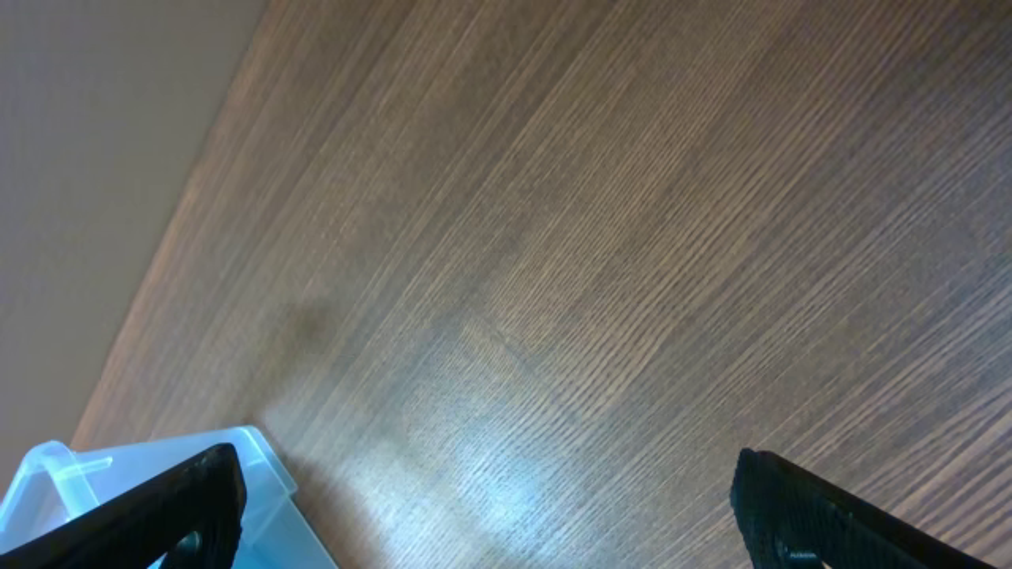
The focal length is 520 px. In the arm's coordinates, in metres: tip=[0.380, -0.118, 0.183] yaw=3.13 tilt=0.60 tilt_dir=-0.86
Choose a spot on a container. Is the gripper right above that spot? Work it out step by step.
Container: pixel (68, 481)
Spot straight below the gripper: (656, 352)
Error right in the image: about -0.297 m
Error up in the image: about -0.075 m
Image right, in the arm's axes = (cos(yaw), sin(yaw)) = (cos(3.13), sin(3.13)) = (-1.000, 0.012)
Image up, in the arm's axes = (-sin(yaw), cos(yaw)) = (-0.012, -1.000)
Move = error right * image right + error up * image up = -0.297 * (-1.000, 0.012) + (-0.075) * (-0.012, -1.000) = (0.298, 0.071) m
Target = tip + move = (0.380, -0.118) + (0.298, 0.071) = (0.678, -0.047) m
Distance to move = sqrt(0.298^2 + 0.071^2) = 0.306 m
Lined up (within 0.02 m)? 0.306 >= 0.02, so no
